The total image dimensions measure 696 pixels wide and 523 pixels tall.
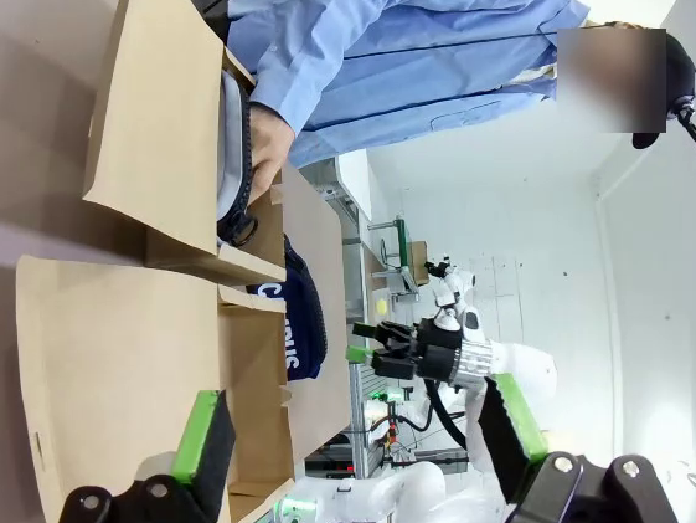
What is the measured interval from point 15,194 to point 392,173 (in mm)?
3353

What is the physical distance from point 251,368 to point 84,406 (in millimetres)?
340

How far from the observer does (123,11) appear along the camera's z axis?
24.1 centimetres

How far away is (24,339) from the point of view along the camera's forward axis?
0.212 meters

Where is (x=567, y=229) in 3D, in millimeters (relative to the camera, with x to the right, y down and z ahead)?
(1828, -279, 3445)

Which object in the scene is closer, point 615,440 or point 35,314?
point 35,314

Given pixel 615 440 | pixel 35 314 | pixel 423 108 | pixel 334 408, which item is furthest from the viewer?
pixel 615 440

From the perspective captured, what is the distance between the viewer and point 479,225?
3.592 meters

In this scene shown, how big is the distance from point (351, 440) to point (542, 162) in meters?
2.542

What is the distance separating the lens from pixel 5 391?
0.786 ft

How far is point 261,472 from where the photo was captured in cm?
53.7

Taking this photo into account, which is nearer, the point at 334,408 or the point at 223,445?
the point at 223,445

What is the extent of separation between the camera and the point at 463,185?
144.29 inches

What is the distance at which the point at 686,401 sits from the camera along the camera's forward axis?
7.096ft

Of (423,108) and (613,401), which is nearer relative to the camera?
(423,108)

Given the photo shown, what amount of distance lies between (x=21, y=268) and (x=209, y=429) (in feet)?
0.651

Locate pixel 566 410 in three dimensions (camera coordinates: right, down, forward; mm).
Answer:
(1717, 1147, 3106)

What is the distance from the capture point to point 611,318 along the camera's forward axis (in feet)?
10.502

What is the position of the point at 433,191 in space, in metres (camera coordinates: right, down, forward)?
(0.723, -0.588, 3.728)

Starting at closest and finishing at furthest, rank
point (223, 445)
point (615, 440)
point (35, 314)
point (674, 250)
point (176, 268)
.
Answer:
1. point (223, 445)
2. point (35, 314)
3. point (176, 268)
4. point (674, 250)
5. point (615, 440)

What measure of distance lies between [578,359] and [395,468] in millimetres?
1799

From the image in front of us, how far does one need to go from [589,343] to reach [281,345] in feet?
11.010

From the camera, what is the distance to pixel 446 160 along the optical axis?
332.4 centimetres
